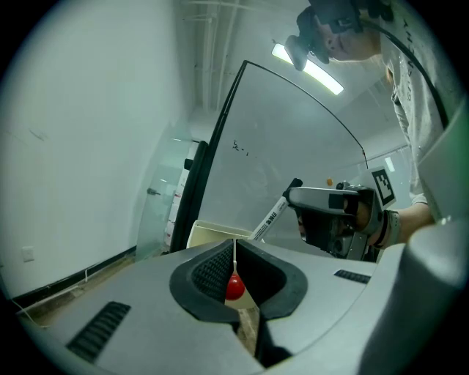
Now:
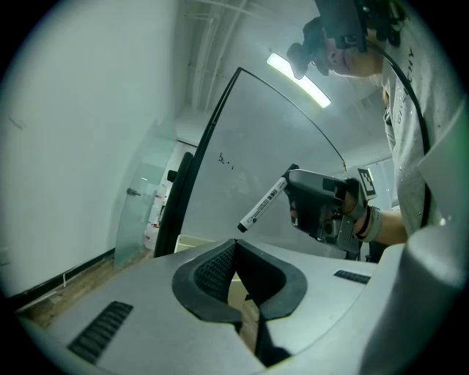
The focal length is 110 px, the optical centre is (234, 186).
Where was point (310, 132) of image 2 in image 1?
[325, 120]
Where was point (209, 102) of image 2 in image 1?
[220, 101]
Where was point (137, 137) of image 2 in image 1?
[153, 140]
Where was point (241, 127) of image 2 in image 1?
[254, 119]
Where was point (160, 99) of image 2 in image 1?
[172, 103]
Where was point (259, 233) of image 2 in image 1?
[278, 228]
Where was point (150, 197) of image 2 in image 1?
[170, 197]
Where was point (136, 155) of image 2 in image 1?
[154, 158]
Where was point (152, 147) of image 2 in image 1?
[169, 149]
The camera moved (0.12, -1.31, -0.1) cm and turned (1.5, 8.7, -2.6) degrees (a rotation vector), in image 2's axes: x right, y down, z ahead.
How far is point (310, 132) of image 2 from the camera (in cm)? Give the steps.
Match in image 1: (325, 120)
Lens distortion: too large to triangulate
Depth by eye: about 55.7 cm
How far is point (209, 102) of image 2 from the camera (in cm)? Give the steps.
Match in image 1: (220, 101)
Lens distortion: too large to triangulate
Depth by eye: about 236.7 cm
